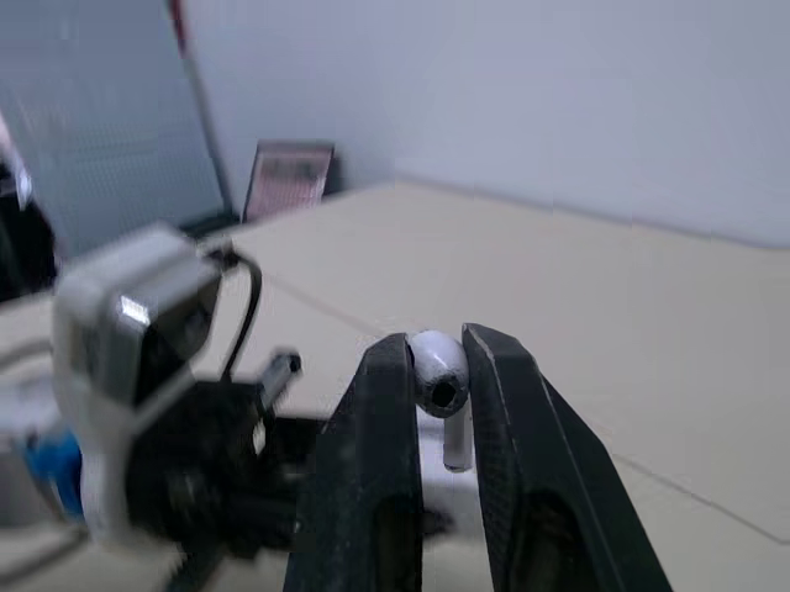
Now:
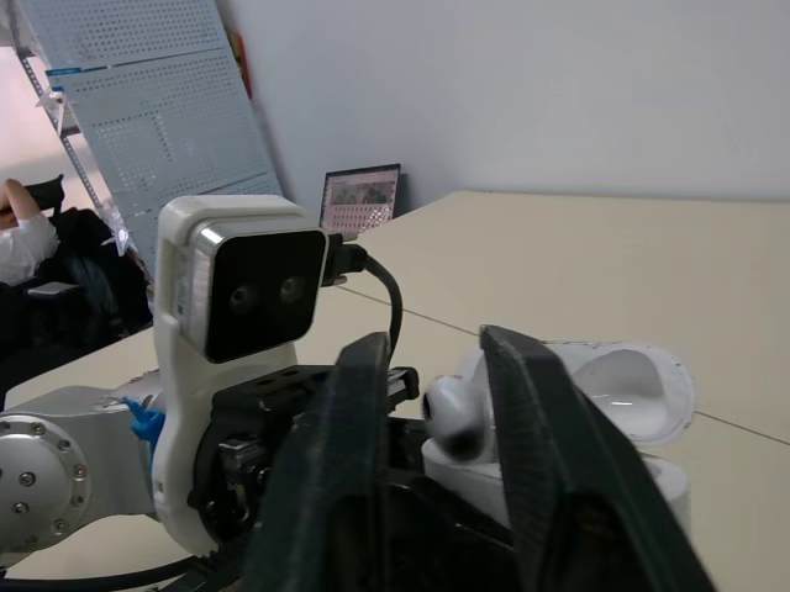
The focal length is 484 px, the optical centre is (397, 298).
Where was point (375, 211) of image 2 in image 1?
[306, 187]
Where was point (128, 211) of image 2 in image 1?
[32, 158]
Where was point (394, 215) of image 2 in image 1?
[325, 192]
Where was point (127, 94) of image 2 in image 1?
[34, 24]
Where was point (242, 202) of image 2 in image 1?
moved
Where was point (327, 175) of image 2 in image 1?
[259, 143]
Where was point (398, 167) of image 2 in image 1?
[331, 146]
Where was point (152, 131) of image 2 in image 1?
[64, 71]
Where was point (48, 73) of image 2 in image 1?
out of view
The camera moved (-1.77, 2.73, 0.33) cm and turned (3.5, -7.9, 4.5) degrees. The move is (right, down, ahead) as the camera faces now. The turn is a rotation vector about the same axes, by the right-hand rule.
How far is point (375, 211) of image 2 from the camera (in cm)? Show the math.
Match in image 1: (306, 187)
Lens distortion: small
With the camera's turn undone = (306, 187) rotated by (-3.5, 7.9, -4.5) degrees = (367, 224)
Shift in y = 224 - 211 = 13 px
Pixels from centre = 224 - 298 = -74 px
Depth = (focal length * move down - pixels from centre * move ahead) / shift = (484 * 2.73 - (-74) * 0.33) / 13 = (1321.32 - (-24.42)) / 13 = 1345.74 / 13 = 103.5 cm
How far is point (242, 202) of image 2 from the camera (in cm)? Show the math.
Match in image 1: it moved, so can't triangulate
Depth: about 14.5 cm
